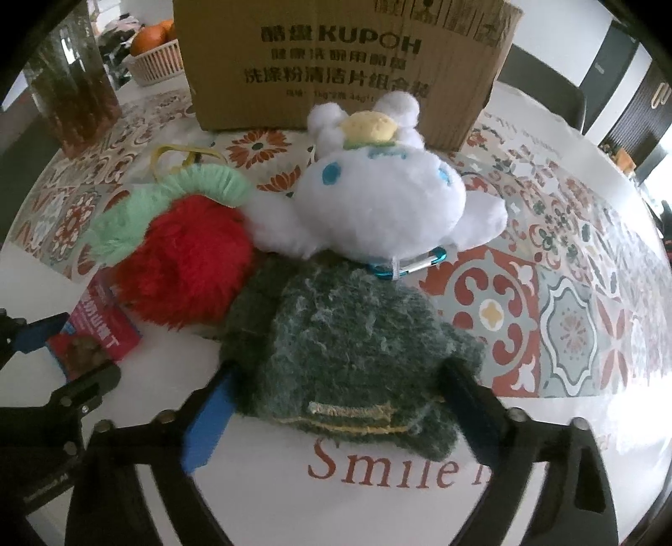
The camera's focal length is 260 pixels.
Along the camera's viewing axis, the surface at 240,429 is 109 mm out.
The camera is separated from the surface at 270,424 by 111 mm.
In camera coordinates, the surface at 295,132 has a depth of 187 mm.
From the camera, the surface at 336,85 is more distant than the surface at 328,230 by 32 mm.
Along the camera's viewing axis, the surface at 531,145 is 231 mm out.
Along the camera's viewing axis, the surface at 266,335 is 108 mm out.
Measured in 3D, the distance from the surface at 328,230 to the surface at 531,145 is 328 mm.
